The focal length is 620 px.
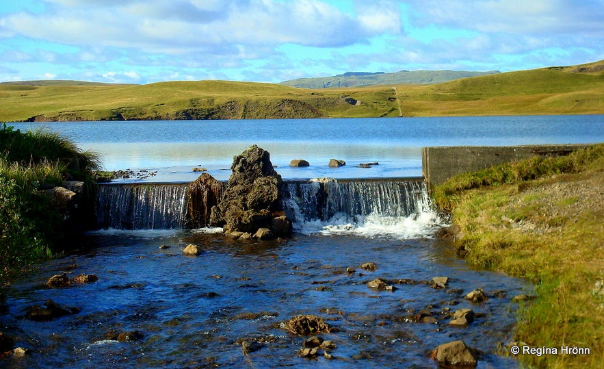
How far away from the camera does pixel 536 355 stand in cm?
972

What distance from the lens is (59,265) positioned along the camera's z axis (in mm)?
17109

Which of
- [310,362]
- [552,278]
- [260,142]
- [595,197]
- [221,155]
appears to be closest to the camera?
[310,362]

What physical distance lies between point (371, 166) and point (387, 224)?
12.4m

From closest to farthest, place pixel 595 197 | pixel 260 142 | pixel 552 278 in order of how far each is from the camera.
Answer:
pixel 552 278 → pixel 595 197 → pixel 260 142

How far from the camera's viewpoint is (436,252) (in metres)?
17.8

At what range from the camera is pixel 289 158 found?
41125 millimetres

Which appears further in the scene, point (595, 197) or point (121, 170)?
point (121, 170)

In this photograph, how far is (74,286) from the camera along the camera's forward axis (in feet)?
48.5

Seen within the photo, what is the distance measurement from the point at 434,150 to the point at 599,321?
14.4m

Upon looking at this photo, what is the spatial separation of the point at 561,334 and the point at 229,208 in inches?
542

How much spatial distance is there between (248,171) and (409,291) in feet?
35.2

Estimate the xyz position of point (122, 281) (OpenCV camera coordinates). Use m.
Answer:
(-4.46, 2.39, 15.41)

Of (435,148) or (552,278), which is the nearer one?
(552,278)

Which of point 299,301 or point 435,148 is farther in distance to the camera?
point 435,148

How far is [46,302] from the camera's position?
13.0m

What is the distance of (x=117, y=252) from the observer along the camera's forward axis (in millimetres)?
19000

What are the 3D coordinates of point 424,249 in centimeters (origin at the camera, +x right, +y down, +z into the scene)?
(360, 191, 1828)

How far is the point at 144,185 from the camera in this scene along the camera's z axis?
78.3 ft

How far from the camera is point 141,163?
3806 centimetres

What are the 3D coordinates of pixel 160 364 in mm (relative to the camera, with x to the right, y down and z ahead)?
(-2313, 2939, 10148)

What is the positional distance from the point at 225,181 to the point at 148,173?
23.5ft

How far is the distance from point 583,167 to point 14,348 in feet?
62.0
